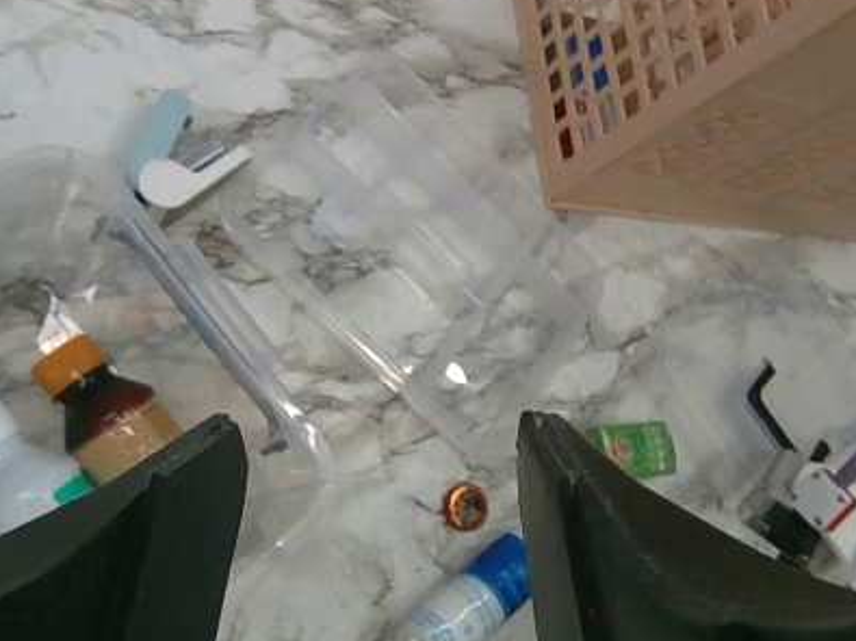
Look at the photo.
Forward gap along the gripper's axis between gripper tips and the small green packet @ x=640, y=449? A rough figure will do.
That'd be 187 millimeters.
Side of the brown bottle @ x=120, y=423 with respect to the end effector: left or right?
Left, that's it.
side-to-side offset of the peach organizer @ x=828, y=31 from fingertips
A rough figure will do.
I'd say 193 millimeters right.
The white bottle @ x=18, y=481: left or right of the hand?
Left, as far as I can tell.
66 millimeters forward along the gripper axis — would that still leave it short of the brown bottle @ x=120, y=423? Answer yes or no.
yes
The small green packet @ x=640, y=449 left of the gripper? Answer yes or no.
no
